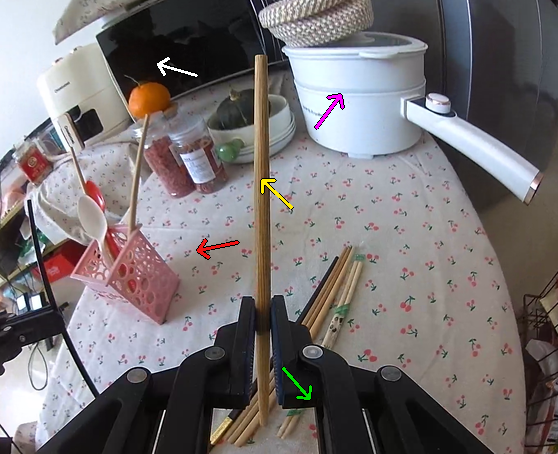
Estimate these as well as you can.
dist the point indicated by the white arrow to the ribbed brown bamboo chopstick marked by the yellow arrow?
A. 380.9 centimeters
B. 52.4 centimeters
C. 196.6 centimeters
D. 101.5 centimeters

B. 52.4 centimeters

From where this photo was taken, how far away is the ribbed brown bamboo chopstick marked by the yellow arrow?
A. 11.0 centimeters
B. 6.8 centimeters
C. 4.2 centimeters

A. 11.0 centimeters

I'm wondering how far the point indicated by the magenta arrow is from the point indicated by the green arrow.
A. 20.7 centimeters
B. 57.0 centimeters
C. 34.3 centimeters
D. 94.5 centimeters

C. 34.3 centimeters

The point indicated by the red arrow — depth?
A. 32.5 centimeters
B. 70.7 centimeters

A. 32.5 centimeters

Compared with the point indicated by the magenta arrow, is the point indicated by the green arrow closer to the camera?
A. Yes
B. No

A. Yes

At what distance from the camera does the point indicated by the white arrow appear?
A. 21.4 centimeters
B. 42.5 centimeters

B. 42.5 centimeters

